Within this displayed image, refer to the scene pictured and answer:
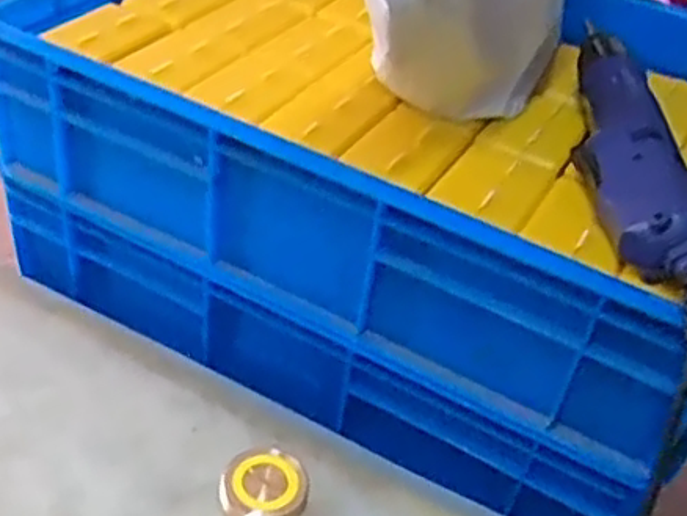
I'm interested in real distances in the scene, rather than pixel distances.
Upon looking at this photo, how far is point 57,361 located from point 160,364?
0.06 m

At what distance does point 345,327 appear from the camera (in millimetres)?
520

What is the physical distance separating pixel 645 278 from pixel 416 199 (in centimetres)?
11.7

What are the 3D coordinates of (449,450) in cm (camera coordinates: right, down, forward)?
(6.5, 11.9, 54.3)

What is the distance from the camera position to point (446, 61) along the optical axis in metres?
0.48

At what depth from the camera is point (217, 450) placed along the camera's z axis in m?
0.51

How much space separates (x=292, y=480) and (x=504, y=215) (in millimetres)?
178

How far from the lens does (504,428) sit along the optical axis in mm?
504

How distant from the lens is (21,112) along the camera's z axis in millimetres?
575

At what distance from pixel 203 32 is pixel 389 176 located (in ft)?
0.62

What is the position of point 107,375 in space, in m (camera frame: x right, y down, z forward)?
(-0.147, 0.073, 0.543)

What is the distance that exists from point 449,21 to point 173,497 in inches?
11.49

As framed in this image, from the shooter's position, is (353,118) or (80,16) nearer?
(353,118)

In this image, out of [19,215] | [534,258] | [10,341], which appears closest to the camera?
[534,258]

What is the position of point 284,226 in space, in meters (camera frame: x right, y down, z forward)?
(-0.034, -0.018, 0.507)

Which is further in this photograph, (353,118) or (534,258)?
(353,118)

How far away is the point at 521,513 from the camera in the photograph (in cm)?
53.9

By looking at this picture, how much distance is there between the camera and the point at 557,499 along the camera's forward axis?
512 mm

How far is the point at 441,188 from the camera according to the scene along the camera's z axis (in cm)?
47.4

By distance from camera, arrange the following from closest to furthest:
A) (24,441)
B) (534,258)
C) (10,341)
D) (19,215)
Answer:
(534,258) < (24,441) < (10,341) < (19,215)

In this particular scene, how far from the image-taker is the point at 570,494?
0.51m

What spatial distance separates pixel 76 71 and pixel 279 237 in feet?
0.51

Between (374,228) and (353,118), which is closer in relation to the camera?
(374,228)
